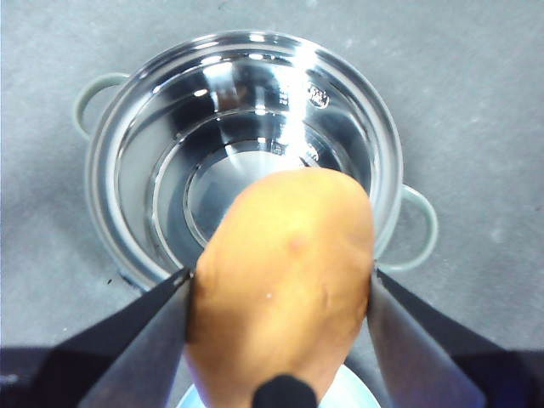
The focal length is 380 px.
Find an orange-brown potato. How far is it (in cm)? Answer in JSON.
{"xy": [278, 305], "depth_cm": 11.2}
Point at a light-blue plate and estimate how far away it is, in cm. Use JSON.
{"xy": [348, 393], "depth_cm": 34.6}
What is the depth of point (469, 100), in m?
0.46
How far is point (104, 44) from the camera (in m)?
0.49
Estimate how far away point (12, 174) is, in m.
0.43
